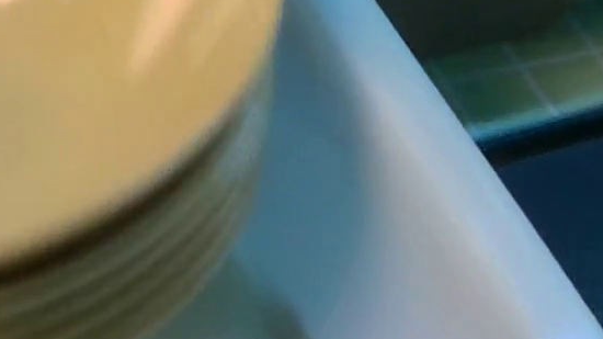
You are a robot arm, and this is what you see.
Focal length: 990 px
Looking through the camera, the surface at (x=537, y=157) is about 46.9 centimeters away.
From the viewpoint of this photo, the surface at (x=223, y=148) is 28.3 centimeters away.
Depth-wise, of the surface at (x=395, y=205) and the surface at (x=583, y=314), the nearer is the surface at (x=583, y=314).
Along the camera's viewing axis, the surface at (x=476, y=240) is 25.7 centimeters out.
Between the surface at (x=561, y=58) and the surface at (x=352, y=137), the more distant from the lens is the surface at (x=561, y=58).
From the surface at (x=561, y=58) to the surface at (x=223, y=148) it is 29.5 centimeters.
